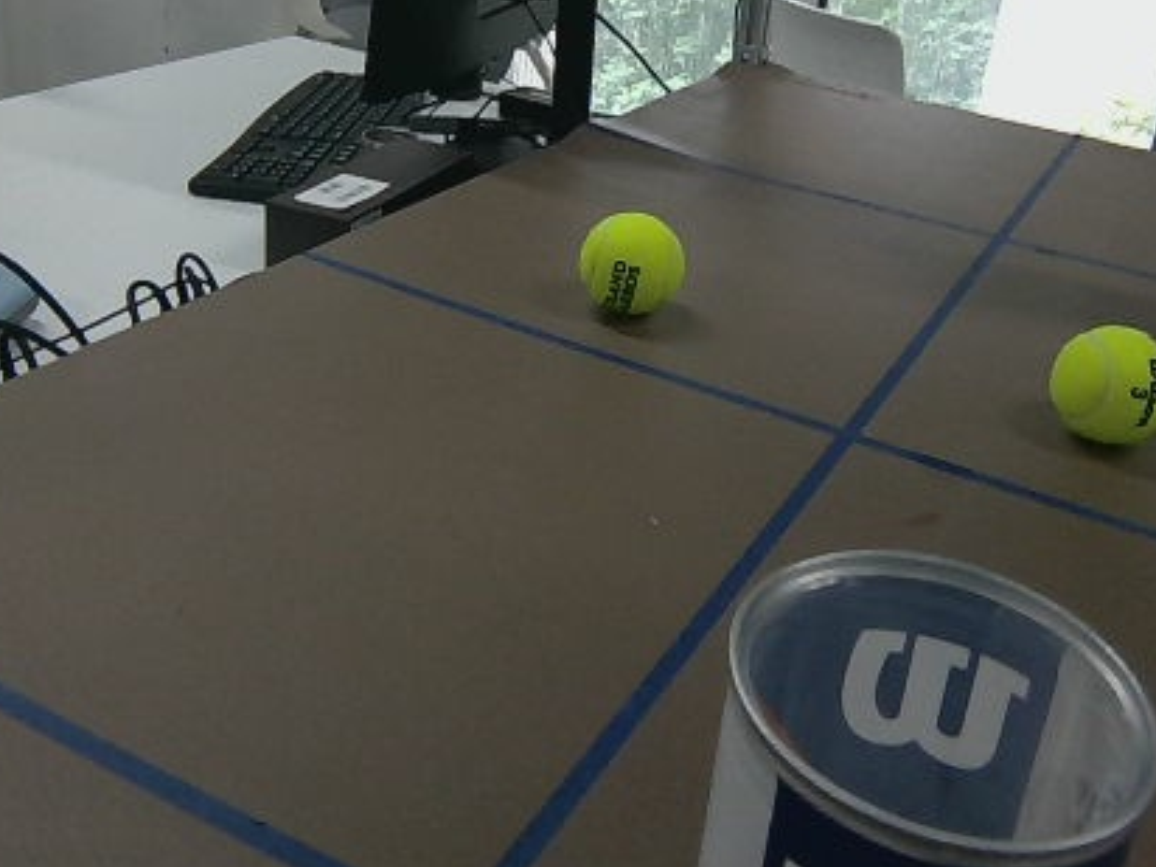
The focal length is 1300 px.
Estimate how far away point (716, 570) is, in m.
0.61
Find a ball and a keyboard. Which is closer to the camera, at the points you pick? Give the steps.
Ball: at (1115, 385), depth ≈ 73.4 cm
Keyboard: at (324, 119), depth ≈ 145.9 cm
Comparison: 73.4 < 145.9
Closer to the camera: ball
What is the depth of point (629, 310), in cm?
84.7
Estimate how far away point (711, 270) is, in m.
0.95
